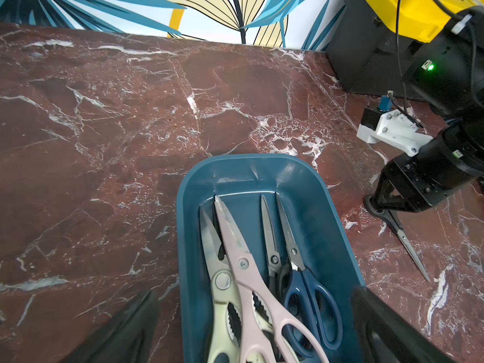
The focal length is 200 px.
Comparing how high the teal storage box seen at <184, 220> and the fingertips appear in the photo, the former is higher.
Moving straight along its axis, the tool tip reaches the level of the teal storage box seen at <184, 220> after 9 cm.
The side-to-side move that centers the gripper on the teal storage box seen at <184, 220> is 6 cm to the left.
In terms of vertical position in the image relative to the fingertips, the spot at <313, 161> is further up.
